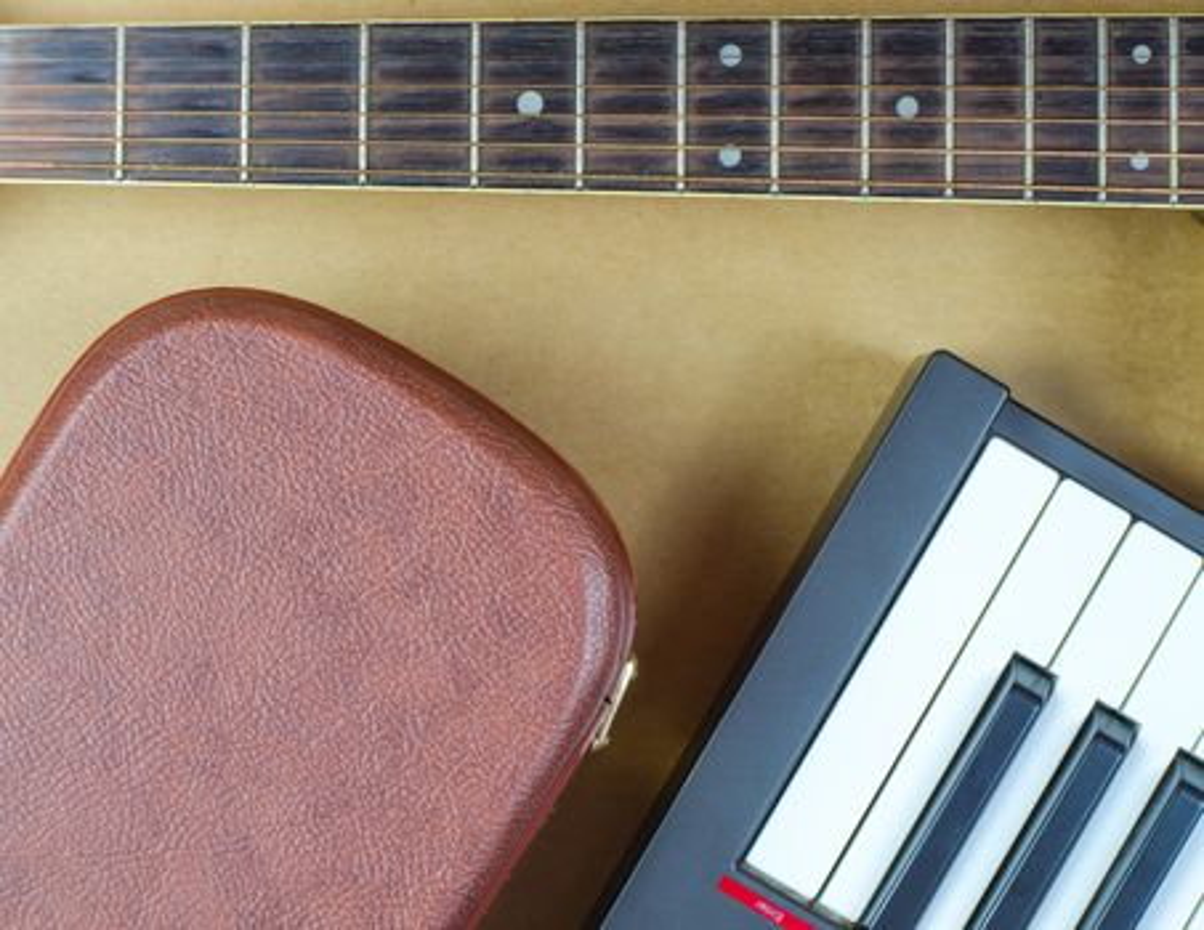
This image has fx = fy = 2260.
The straight-line distance between the keyboard white key near (902,668) and the fret wire near (1173,110) is 18.6 centimeters.
As the crow flies, the spot at (413,524) to the spot at (1021,498) is 16.1 centimeters.
The camera is separated from the spot at (1045,556) by 59.0 centimeters.
The direct distance between the spot at (224,221) and the spot at (1045,556) works out to 27.8 centimeters.
The spot at (224,221) appears at a camera distance of 70.4 centimeters.
The z-distance from the camera to the fret wire near (1173,110) is 64.9 centimeters.
